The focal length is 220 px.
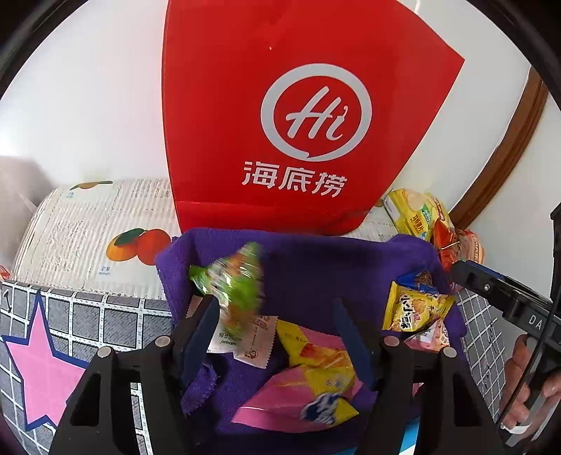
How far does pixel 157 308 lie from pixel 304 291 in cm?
14.7

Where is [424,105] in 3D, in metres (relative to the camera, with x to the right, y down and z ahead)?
(0.125, -0.115, 0.121)

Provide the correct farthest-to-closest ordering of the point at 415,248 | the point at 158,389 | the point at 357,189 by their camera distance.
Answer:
the point at 415,248
the point at 357,189
the point at 158,389

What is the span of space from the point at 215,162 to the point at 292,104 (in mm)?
77

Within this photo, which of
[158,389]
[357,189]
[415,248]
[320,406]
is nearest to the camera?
[158,389]

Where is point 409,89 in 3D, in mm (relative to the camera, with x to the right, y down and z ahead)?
(103, -119, 110)

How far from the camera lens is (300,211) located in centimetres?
22.1

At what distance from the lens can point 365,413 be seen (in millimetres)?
143

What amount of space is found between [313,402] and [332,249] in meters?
0.157

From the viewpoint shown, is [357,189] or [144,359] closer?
[144,359]

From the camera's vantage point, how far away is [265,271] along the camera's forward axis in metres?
0.214

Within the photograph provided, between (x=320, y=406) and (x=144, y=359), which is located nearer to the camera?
(x=144, y=359)

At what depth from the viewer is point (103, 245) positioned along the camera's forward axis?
0.193m

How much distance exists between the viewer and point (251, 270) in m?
0.149

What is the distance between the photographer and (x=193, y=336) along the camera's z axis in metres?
0.078

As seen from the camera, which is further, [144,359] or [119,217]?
[119,217]

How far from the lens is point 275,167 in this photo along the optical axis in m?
0.173

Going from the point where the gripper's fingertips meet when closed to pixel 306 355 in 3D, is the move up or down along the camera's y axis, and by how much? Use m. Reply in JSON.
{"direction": "down", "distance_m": 0.046}

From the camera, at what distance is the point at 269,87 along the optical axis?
0.372ft

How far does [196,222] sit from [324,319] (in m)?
0.166

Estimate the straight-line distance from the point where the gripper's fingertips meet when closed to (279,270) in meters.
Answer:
0.087

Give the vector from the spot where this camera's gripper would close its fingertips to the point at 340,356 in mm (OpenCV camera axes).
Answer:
(47, 48, 5)

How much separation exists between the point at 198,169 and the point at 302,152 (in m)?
0.088

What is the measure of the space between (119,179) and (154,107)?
0.129 metres

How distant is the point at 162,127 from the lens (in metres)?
0.218

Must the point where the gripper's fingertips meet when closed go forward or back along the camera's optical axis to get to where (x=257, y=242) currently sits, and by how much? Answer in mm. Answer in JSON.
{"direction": "forward", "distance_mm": 76}

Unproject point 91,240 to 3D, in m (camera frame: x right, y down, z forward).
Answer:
(-0.225, -0.003, 0.191)
